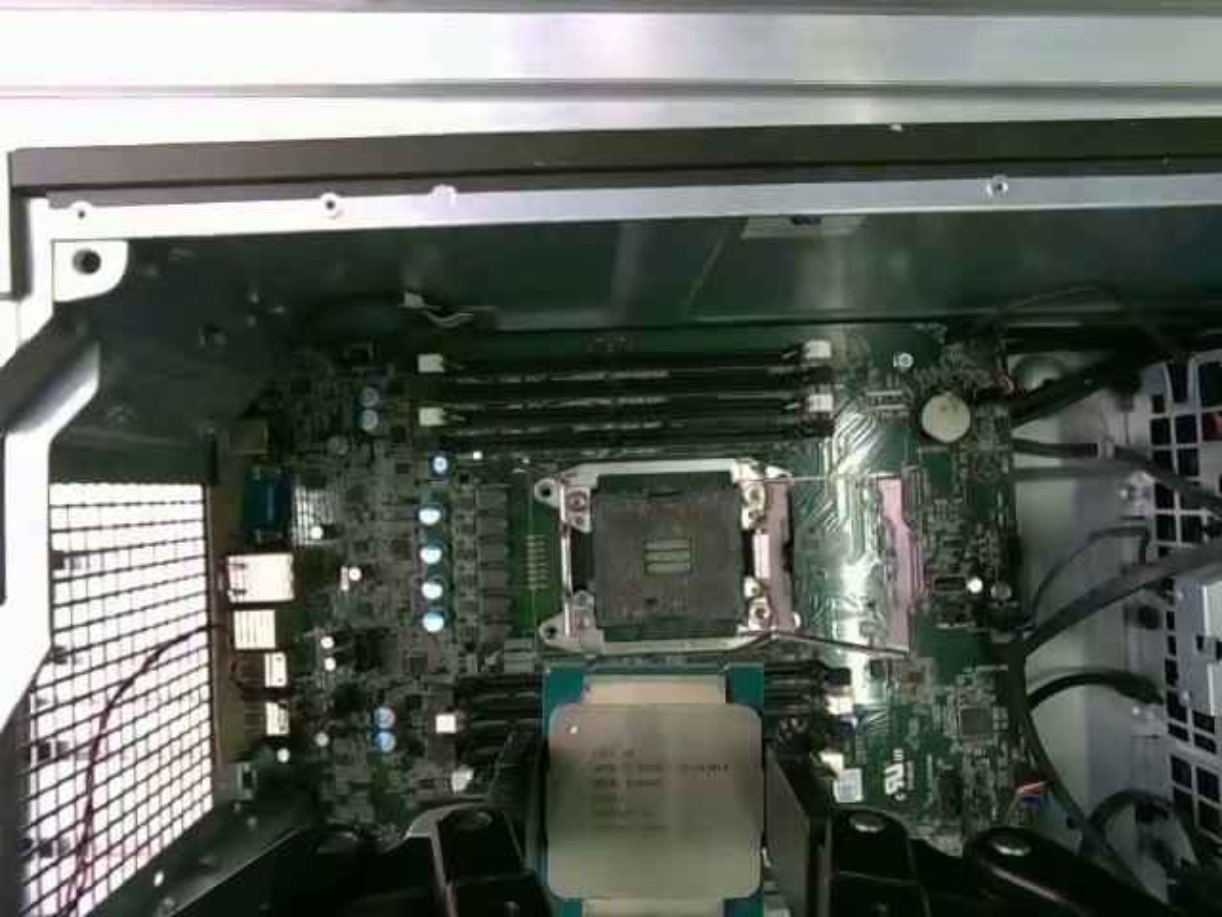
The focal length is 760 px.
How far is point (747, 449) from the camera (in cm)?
30.5
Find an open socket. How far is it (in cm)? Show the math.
Pixel: (661, 554)
Opposite edges: (562, 560), (787, 552)
Size in pixels = √((787 - 562)² + (560 - 552)²) = 225 px
Actual size ≈ 8.8 cm
Distance from the camera = focal length × actual size / size in pixels = 760 × 8.8 / 225 = 29.7 cm
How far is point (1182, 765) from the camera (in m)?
0.30
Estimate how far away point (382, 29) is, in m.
0.32
